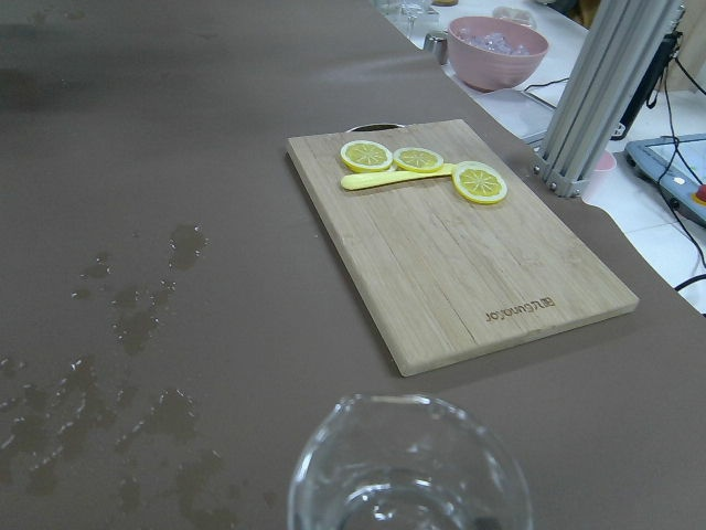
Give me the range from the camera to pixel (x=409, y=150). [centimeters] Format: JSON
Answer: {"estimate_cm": 58.6}
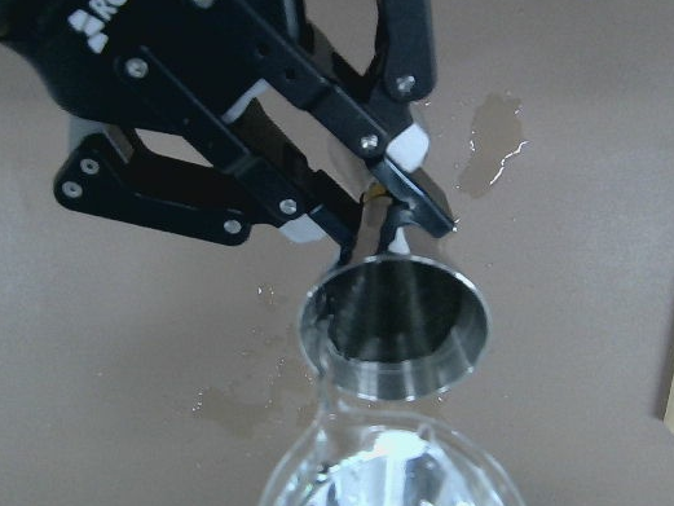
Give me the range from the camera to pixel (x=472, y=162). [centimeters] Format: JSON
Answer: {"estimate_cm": 35.9}
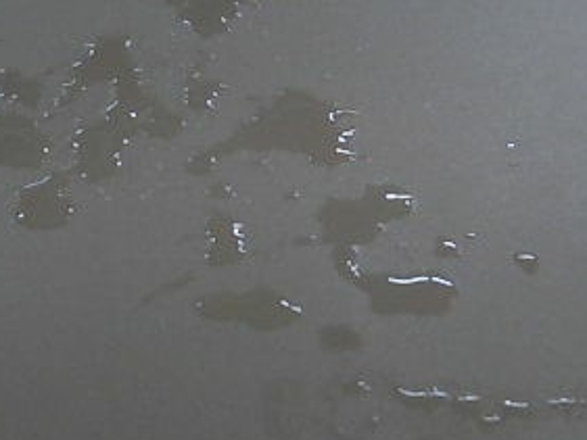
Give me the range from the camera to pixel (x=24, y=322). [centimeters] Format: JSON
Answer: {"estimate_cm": 25.9}
